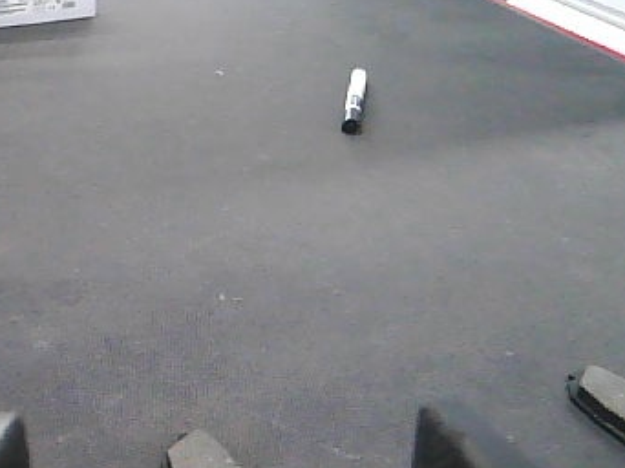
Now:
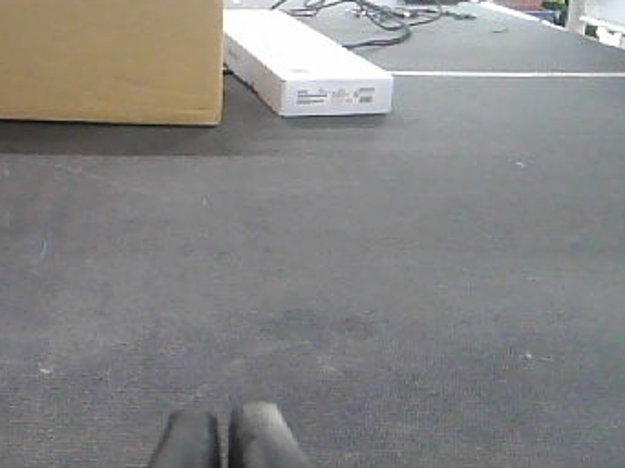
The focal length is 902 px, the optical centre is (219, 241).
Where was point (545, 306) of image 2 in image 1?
[237, 239]
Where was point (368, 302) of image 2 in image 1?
[77, 259]
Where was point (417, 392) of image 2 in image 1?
[124, 355]
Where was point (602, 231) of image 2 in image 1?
[288, 145]
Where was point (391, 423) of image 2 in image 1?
[101, 394]
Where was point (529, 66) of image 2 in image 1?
out of view
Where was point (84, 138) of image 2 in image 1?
out of view
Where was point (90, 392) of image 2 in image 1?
out of view
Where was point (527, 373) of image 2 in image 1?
[220, 318]
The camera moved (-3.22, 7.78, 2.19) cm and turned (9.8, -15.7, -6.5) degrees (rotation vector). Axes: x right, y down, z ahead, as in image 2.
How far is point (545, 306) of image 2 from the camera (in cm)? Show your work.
Match in image 1: (237, 239)
Lens distortion: small
With the camera's turn undone = (237, 239) rotated by (-9.8, 15.7, 6.5) degrees = (485, 416)
Shift in y = 416 − 306 = 110 px
Pixels from centre = 416 − 241 = 175 px
Depth = (focal length × move down − pixels from centre × move ahead) ÷ shift = (902 × 7.78 − 175 × 2.19) ÷ 110 = (7017.56 − 383.25) ÷ 110 = 6634.31 ÷ 110 = 60.3 cm
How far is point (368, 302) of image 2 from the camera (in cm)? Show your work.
Match in image 1: (77, 259)
Lens distortion: small
With the camera's turn undone = (77, 259) rotated by (-9.8, 15.7, 6.5) degrees = (316, 413)
Shift in y = 413 − 302 = 111 px
Pixels from centre = 413 − 241 = 172 px
Depth = (focal length × move down − pixels from centre × move ahead) ÷ shift = (902 × 7.78 − 172 × 2.19) ÷ 111 = (7017.56 − 376.68) ÷ 111 = 6640.88 ÷ 111 = 59.8 cm
